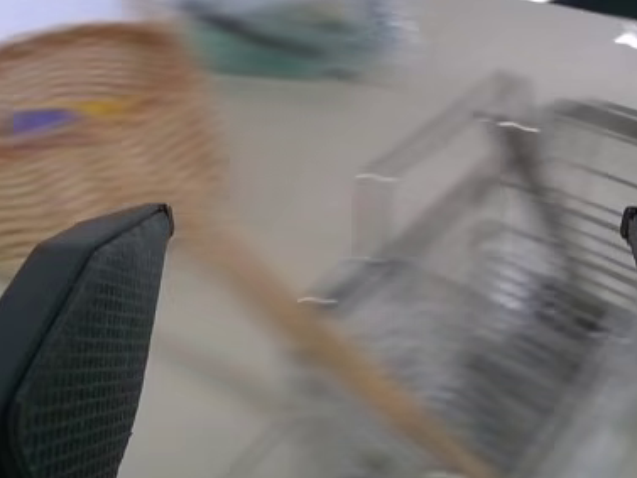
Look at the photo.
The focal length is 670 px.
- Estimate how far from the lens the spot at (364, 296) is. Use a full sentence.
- The camera is separated from the spot at (364, 296) by 26 cm.
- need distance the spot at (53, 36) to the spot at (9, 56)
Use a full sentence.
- The estimated distance from the spot at (9, 56) to the spot at (53, 36) is 4 cm.
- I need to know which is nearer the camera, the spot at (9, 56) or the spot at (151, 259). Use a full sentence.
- In the comparison between the spot at (9, 56) and the spot at (151, 259), the closer to the camera is the spot at (151, 259).
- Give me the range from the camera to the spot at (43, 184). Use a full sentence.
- The camera is separated from the spot at (43, 184) by 40 cm.
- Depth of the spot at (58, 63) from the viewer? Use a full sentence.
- In camera coordinates, the spot at (58, 63) has a depth of 53 cm.
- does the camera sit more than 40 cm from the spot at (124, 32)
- Yep.
